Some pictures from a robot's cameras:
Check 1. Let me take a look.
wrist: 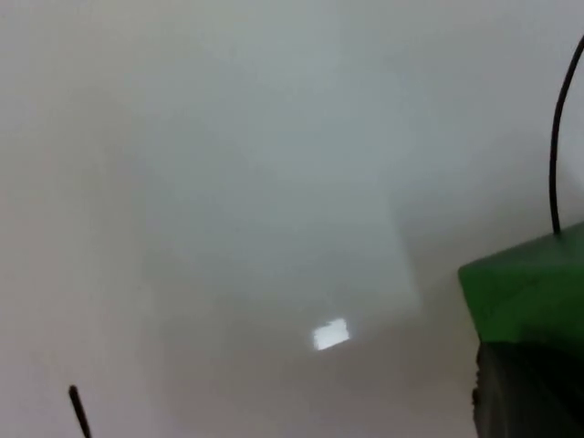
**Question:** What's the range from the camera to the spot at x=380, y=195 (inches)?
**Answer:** 6.0 inches

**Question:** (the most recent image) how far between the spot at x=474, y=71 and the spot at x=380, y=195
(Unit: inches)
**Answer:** 1.9 inches

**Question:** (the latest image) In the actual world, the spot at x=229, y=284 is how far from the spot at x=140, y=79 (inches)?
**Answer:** 2.2 inches

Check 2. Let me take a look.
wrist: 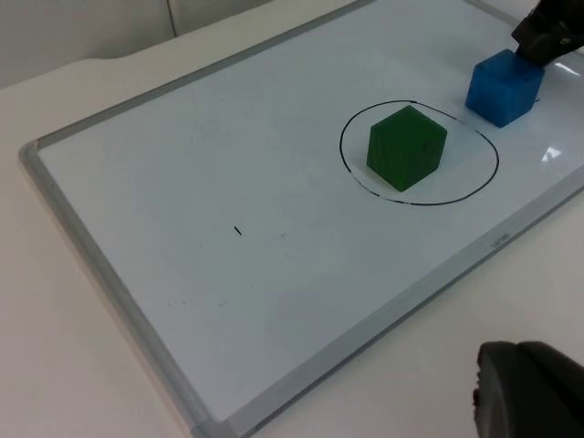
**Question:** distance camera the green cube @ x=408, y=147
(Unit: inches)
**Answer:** 19.6 inches

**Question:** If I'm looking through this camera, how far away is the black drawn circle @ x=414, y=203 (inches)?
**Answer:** 20.4 inches

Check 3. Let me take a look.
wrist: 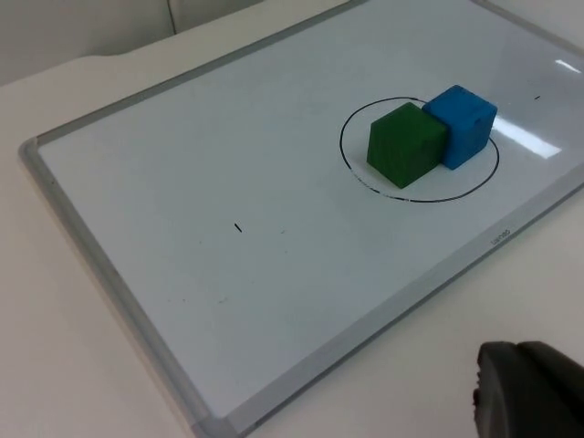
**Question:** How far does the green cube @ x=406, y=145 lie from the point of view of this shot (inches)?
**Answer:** 19.6 inches

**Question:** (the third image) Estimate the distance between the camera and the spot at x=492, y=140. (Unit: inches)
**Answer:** 22.3 inches

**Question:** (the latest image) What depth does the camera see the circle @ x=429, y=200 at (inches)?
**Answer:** 20.4 inches

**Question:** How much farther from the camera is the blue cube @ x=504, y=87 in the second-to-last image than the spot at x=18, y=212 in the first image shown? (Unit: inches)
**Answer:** 16.7 inches

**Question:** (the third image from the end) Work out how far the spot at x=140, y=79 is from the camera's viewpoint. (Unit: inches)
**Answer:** 5.6 inches

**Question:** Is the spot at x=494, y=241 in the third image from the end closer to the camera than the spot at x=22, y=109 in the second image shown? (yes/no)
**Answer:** Yes

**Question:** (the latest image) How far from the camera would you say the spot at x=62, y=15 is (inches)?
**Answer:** 25.9 inches

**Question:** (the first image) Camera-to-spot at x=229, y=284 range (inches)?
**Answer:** 5.5 inches

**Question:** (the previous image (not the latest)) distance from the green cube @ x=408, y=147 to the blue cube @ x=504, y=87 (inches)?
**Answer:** 5.4 inches

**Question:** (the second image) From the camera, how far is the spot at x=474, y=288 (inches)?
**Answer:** 18.0 inches

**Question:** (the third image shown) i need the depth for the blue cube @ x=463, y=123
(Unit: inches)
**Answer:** 20.1 inches

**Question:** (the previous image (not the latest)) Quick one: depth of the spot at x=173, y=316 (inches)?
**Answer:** 17.6 inches

